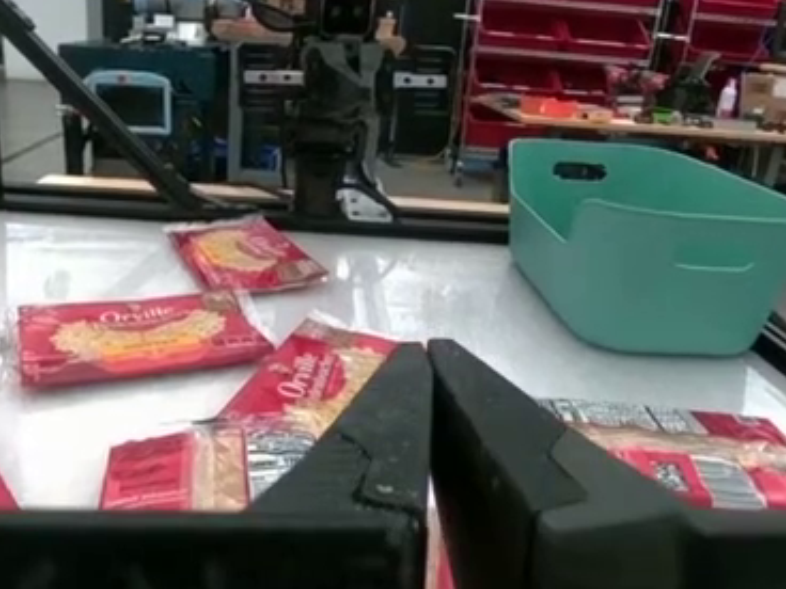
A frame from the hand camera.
The basket located at column 656, row 242 lies roughly 17.0 in from the fingertips.
The red popcorn bag located at column 105, row 340 lies roughly 15.3 in from the fingertips.
